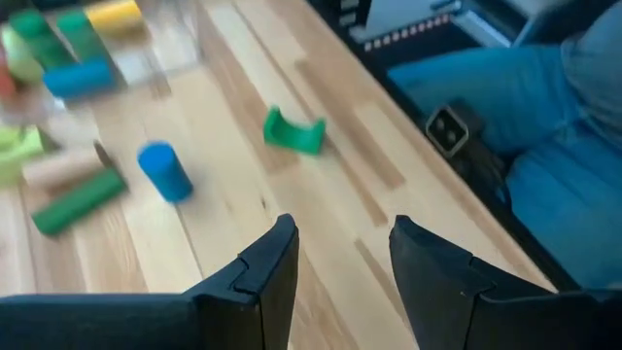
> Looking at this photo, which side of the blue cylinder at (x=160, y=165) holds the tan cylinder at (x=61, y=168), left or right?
left
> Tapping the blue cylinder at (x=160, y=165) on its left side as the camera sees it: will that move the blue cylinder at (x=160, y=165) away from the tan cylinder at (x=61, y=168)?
yes
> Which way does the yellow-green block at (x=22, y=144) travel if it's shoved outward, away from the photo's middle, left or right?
left
